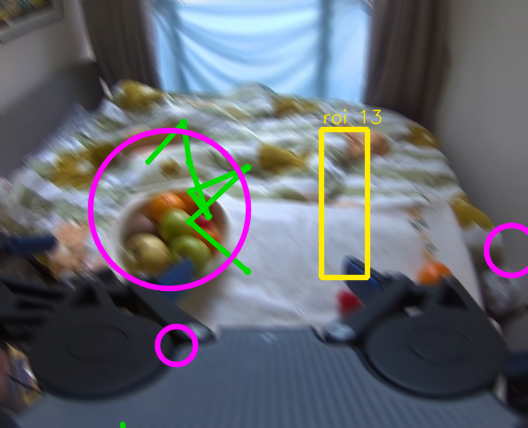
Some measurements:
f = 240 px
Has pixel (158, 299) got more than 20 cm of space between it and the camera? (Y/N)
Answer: N
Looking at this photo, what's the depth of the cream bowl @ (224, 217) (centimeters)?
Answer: 35.7
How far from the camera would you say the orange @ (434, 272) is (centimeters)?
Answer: 26.6
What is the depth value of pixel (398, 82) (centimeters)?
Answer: 109.0
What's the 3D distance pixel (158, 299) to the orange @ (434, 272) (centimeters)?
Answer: 33.3
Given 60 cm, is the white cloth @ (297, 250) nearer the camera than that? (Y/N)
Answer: Y
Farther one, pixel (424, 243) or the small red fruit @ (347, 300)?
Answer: pixel (424, 243)
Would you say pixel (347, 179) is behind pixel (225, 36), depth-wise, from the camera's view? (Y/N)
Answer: N
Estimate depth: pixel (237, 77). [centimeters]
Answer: 137.4
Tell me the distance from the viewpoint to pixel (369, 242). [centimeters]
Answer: 35.4
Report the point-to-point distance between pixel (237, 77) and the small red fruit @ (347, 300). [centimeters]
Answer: 144.4
